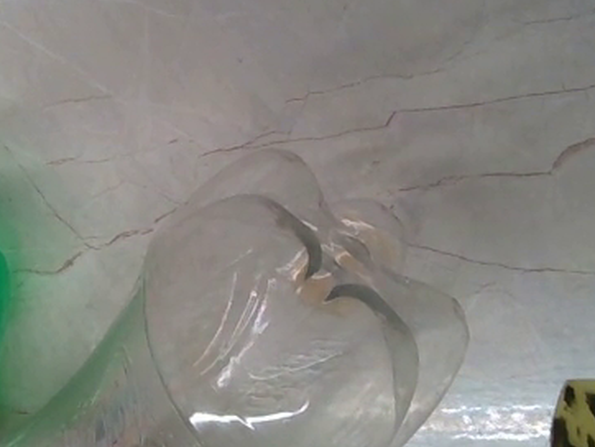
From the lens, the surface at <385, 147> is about 14.9 cm away.
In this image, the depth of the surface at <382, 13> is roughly 14.2 cm.
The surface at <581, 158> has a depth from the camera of 13.5 cm.
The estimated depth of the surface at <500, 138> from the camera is 14.0 cm.
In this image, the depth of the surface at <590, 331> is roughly 14.2 cm.
